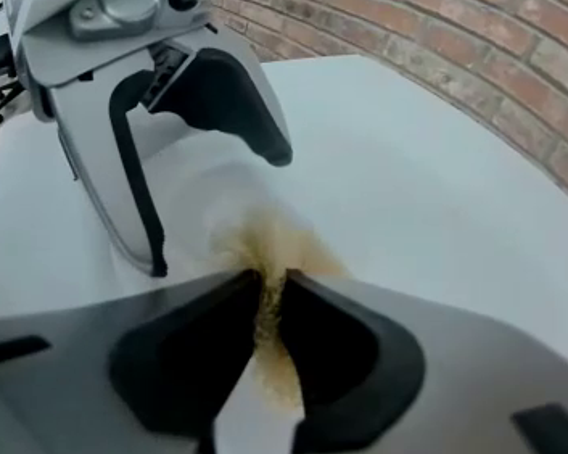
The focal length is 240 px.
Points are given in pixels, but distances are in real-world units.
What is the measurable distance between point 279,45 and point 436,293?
69.5 cm

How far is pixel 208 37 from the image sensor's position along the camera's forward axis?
108mm

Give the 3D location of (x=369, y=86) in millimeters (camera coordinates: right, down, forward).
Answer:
(142, -217, 330)

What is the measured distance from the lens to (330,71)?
334 millimetres

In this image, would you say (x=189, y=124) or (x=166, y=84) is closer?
(x=166, y=84)

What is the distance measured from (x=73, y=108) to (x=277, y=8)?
2.280 feet

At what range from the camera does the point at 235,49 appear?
12.2 cm

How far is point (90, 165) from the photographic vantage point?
75 mm

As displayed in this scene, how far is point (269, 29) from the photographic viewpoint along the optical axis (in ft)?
1.79

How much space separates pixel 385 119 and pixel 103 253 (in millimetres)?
327

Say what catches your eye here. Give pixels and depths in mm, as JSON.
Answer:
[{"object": "white counter", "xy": [473, 210], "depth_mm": 215}]

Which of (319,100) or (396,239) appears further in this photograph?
(319,100)

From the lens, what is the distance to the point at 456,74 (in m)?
0.32

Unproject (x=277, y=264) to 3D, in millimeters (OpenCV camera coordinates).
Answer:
(-3, 18, 118)

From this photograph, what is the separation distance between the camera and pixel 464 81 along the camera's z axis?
1.045 feet

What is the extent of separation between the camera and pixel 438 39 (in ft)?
0.99

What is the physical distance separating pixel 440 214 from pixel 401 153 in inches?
3.23
